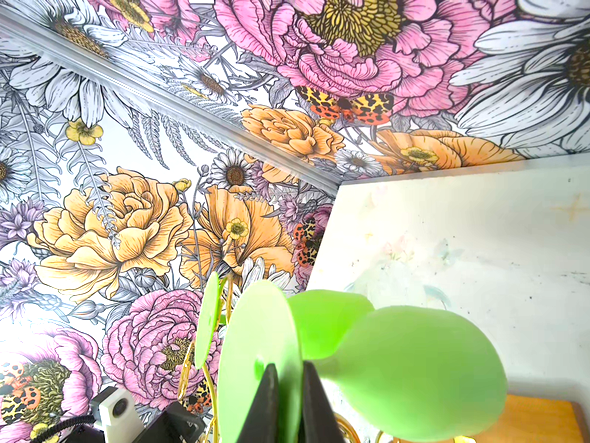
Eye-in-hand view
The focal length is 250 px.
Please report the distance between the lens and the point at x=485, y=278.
34.4 centimeters
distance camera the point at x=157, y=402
67.5 centimeters
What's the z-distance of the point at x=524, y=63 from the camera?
24.0 centimeters
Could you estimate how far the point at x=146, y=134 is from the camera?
62.3 centimeters
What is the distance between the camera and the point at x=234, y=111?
59.3 centimeters
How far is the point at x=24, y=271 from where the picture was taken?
54.8 centimeters
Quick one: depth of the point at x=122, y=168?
60.7 centimeters
